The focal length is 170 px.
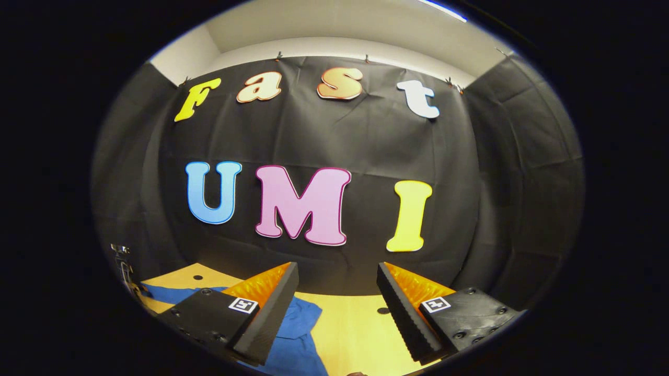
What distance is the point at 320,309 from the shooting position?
19.89 inches

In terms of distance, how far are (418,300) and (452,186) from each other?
0.728 meters

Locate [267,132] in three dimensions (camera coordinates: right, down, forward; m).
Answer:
(-0.271, -0.270, 0.591)

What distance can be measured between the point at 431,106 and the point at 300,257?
0.995 metres

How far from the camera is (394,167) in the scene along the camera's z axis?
23.86 inches

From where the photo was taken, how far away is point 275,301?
74 mm

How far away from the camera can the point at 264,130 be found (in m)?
0.590

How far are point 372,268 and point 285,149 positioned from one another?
24.92 inches

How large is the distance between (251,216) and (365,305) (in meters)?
0.637

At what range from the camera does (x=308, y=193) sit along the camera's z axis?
0.591 meters

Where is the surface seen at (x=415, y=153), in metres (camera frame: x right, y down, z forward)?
(0.328, -0.179, 0.613)

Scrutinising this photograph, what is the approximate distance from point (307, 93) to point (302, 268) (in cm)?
83.7

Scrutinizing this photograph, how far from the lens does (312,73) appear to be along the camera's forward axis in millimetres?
603

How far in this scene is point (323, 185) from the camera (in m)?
0.591

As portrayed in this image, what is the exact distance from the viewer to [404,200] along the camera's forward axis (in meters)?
0.602

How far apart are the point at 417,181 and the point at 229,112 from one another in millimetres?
905

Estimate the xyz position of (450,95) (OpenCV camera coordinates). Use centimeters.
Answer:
(66.8, -63.9, 63.1)

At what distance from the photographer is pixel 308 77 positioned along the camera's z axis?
0.601 meters
